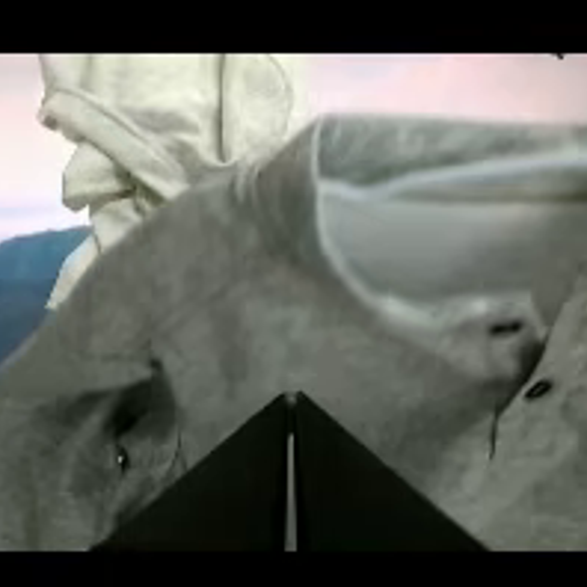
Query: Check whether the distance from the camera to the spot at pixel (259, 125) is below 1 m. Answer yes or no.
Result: Yes
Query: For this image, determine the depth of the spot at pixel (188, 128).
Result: I'd estimate 0.602 m.
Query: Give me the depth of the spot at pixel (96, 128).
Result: 0.597 m or so.
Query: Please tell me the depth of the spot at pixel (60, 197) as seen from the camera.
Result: Approximately 0.627 m.
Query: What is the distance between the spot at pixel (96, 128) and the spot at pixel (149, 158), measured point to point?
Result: approx 0.053 m
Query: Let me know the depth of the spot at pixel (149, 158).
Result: Roughly 0.593 m from the viewpoint.
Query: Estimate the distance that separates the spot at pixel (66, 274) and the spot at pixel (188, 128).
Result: I'd say 0.158 m.
